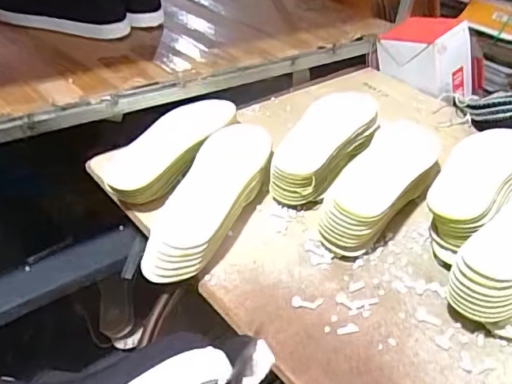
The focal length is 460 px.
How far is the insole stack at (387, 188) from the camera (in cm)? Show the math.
Endpoints: (431, 130), (325, 248)
Real size: about 19.6 cm
Apparent size = sqrt((431 - 325)^2 + (248 - 130)^2) = 159 px
Distance = focal length * real size / apparent size = 460 * 19.6 / 159 = 56.7 cm
